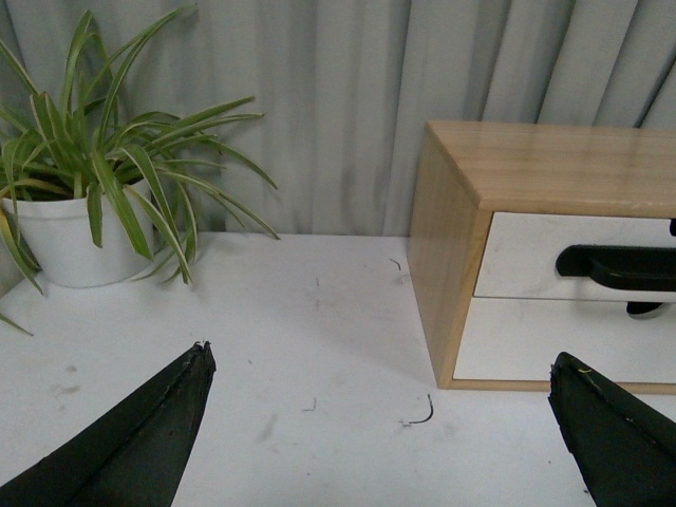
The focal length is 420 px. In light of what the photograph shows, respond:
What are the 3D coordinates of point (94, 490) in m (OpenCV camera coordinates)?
(-0.036, 0.034, 0.061)

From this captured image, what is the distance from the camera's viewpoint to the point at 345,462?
0.358m

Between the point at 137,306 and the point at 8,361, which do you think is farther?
the point at 137,306

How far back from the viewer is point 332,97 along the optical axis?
576mm

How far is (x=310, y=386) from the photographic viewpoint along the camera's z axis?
0.431 meters

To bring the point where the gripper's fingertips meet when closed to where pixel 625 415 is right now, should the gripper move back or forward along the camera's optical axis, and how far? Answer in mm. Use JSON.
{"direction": "back", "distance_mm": 25}

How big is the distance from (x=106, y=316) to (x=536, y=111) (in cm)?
63.0

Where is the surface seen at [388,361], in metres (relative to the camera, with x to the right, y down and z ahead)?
(0.055, 0.112, 0.464)

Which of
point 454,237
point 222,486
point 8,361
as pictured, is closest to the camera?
point 222,486

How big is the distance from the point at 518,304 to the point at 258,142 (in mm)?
427

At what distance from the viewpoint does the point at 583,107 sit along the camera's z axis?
22.10 inches

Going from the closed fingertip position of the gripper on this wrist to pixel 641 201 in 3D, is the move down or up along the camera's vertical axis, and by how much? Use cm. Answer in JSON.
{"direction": "up", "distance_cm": 6.7}

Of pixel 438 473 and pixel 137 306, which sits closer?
pixel 438 473

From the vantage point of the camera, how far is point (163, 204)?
0.478m

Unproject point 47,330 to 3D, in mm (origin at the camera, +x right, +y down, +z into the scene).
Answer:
(-337, 82, 484)

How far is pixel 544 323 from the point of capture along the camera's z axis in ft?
1.234

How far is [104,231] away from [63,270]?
8.3 centimetres

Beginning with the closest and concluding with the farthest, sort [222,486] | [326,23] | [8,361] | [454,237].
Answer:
[222,486] → [454,237] → [8,361] → [326,23]

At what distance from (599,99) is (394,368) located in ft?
1.472

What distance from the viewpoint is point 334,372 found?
17.63 inches

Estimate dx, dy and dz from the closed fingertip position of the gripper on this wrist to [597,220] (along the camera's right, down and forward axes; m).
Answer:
(0.193, -0.052, 0.225)

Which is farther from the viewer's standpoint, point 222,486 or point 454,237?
point 454,237

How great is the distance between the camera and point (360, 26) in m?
0.526

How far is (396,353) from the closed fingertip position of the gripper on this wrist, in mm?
388

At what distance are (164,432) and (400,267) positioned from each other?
57.0cm

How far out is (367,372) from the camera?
17.66 inches

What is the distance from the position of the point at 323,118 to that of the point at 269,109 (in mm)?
77
